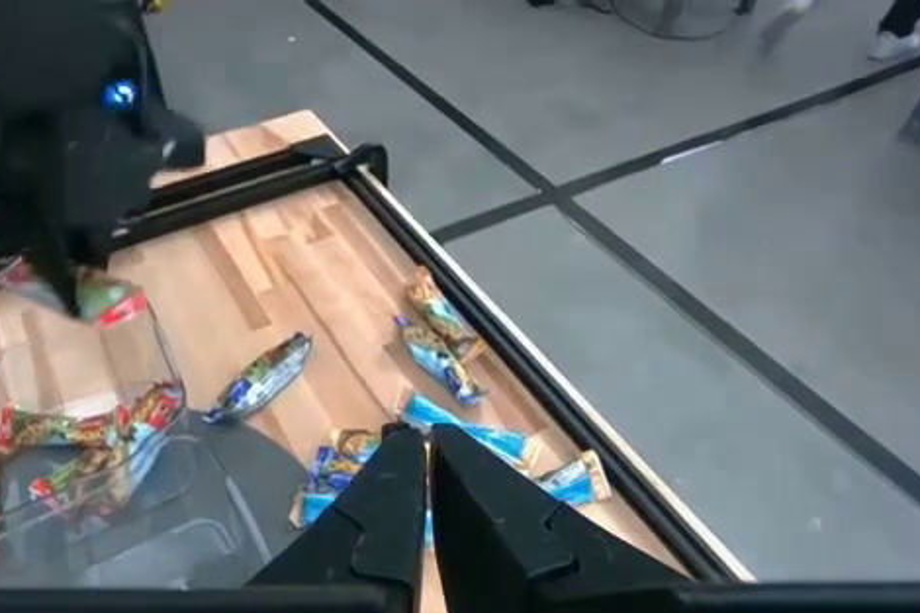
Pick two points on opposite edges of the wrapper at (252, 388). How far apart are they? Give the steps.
Actual size ≈ 12.5 cm
Opposite edges: (216, 422), (310, 336)
Size in the image = sqrt((310 - 216)^2 + (422 - 336)^2) = 127 px
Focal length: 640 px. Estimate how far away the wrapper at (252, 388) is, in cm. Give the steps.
Distance = focal length * actual size / size in the image = 640 * 12.5 / 127 = 63.0 cm
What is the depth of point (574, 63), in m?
2.935
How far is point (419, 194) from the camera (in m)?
2.255
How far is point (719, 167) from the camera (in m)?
2.382
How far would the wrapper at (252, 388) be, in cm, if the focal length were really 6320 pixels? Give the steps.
Distance = focal length * actual size / size in the image = 6320 * 12.5 / 127 = 622.0 cm
